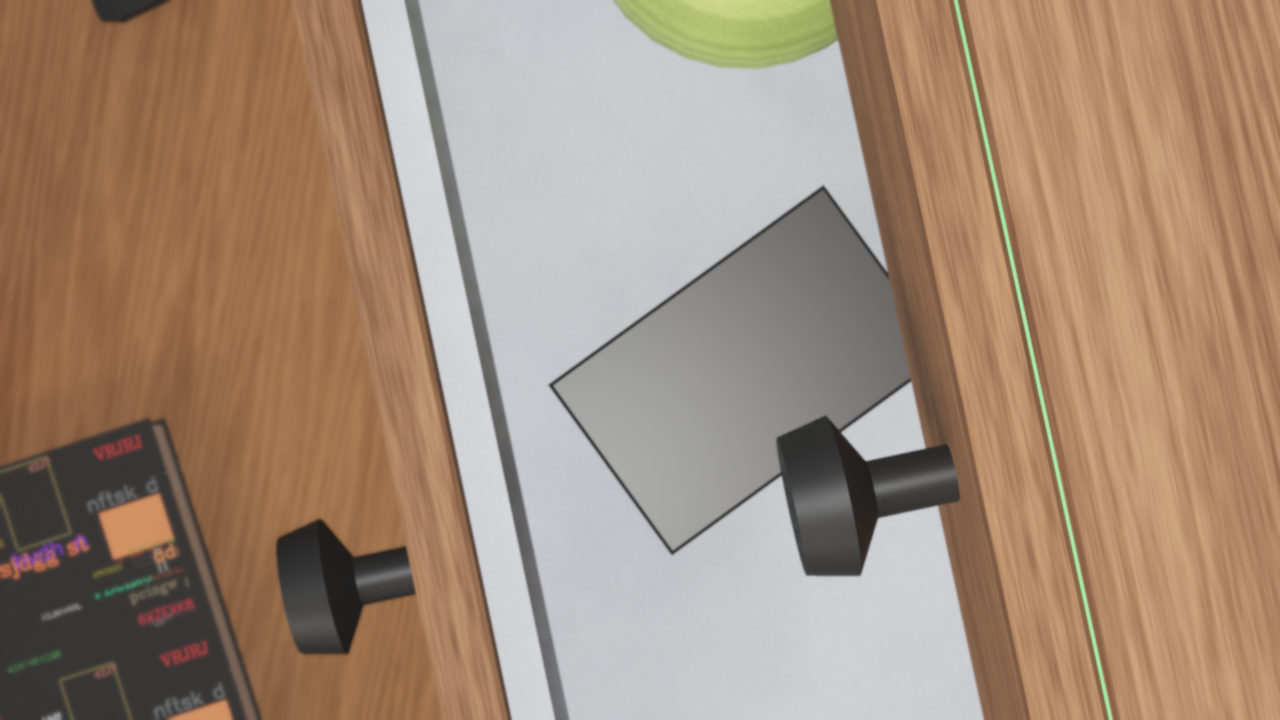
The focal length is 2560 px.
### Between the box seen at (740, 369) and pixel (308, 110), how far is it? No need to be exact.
About 32 cm

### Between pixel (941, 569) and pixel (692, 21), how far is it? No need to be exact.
About 13 cm

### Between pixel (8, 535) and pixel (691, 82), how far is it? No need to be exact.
About 32 cm

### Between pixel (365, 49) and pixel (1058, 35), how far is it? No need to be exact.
About 15 cm

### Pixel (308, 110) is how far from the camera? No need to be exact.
About 80 cm

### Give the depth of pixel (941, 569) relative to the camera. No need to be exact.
About 55 cm

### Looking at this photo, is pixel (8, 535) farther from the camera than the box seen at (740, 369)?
Yes

